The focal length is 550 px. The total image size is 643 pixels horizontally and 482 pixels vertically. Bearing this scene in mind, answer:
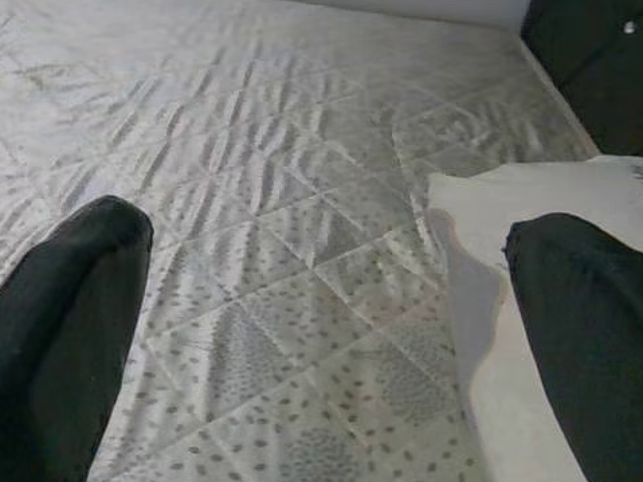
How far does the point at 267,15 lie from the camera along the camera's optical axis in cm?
111.7

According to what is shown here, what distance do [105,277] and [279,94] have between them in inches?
32.14

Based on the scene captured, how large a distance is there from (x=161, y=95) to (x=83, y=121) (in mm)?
130

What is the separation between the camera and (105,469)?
392 mm

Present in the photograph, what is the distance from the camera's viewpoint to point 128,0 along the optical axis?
42.23 inches

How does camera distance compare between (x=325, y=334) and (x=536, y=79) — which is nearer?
(x=325, y=334)

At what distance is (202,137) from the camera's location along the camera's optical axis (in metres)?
0.73

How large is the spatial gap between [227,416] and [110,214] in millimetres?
384

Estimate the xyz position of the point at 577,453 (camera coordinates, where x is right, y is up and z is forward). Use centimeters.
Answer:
(3.8, -3.1, 8.7)

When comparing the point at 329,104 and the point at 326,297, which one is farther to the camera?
the point at 329,104

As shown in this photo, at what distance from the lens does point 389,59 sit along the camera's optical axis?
1.02 meters

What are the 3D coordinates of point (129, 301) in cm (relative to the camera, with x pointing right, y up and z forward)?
(-3.1, -1.0, 8.8)

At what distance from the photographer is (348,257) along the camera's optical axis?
60.3 centimetres

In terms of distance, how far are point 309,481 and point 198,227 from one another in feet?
0.96

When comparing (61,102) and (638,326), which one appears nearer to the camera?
(638,326)

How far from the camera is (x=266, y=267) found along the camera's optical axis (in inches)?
22.40

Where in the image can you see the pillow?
(500, 199)

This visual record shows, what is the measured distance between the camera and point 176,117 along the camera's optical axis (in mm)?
762
